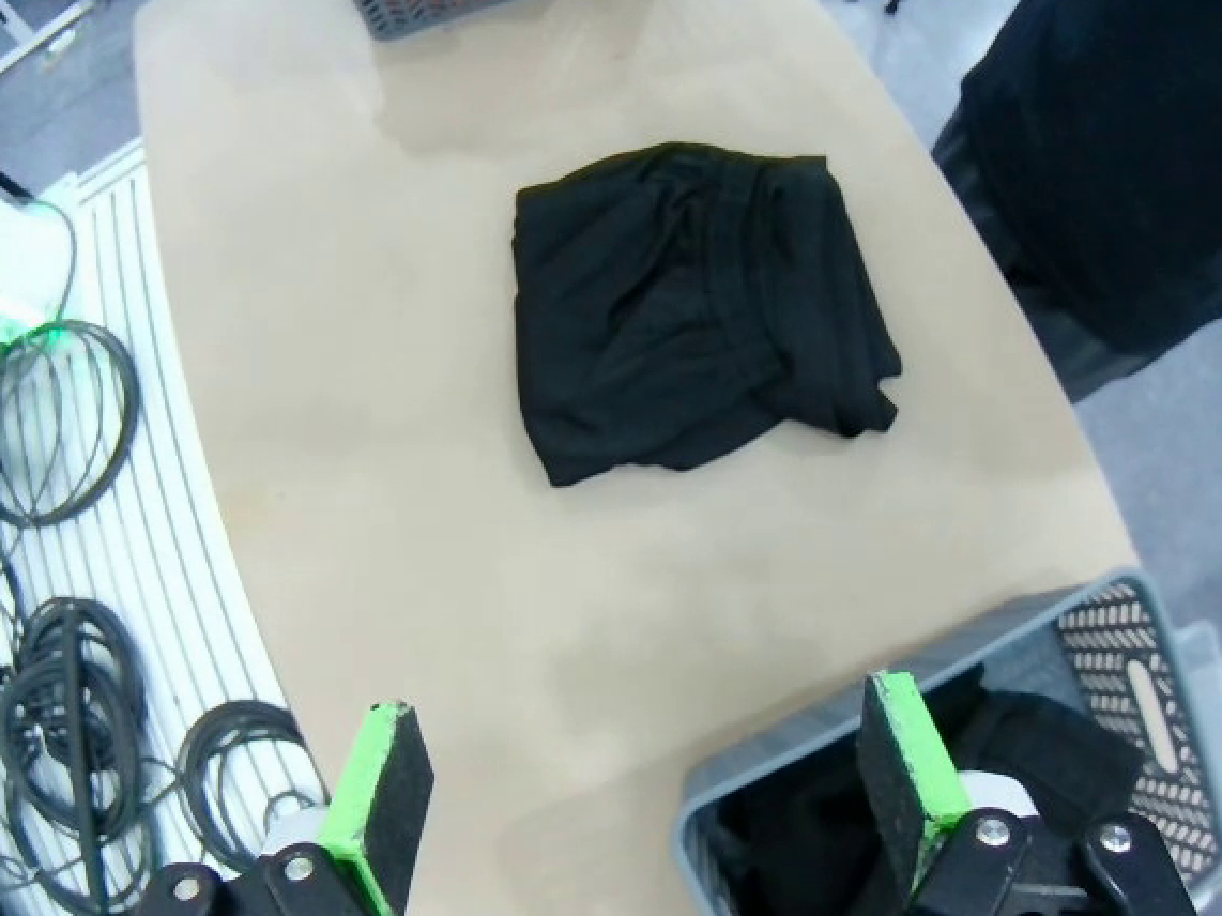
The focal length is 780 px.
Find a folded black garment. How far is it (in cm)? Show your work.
Location: (690, 311)
Opposite edges: (517, 338), (866, 269)
Size in pixels = sqrt((866 - 517)^2 + (338 - 269)^2) = 356 px
True size: about 24.2 cm
Distance = focal length * true size / size in pixels = 780 * 24.2 / 356 = 53.0 cm
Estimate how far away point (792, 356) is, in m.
0.488
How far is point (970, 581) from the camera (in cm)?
51.1
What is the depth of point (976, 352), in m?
0.533
